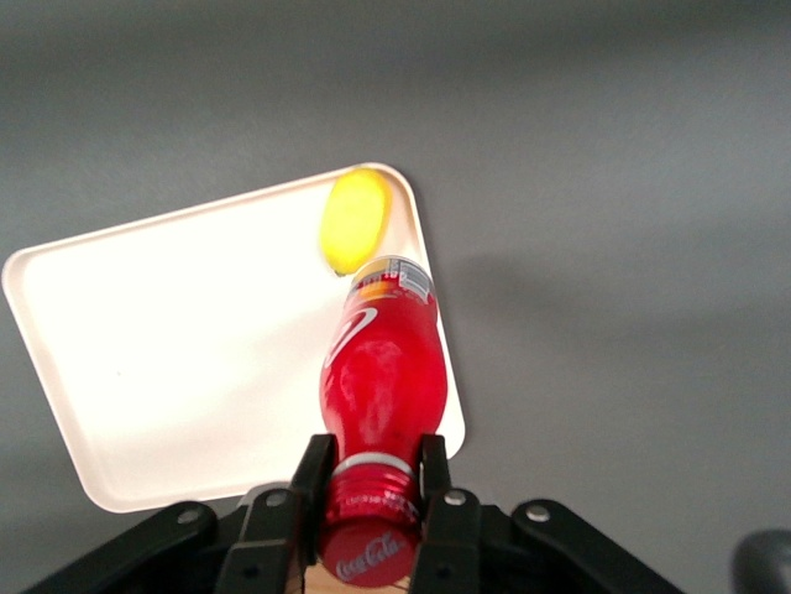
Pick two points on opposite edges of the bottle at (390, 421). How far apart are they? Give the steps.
True size ≈ 3.9 cm
Opposite edges: (324, 421), (440, 421)
Apparent size = 440 − 324 = 116 px
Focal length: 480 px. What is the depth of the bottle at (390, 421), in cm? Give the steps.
Distance = focal length × true size / apparent size = 480 × 3.9 / 116 = 16.1 cm
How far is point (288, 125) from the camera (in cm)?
39.3
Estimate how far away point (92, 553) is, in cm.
9.1
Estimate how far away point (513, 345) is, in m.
0.410
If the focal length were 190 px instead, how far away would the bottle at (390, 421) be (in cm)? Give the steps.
Distance = focal length × true size / apparent size = 190 × 3.9 / 116 = 6.4 cm
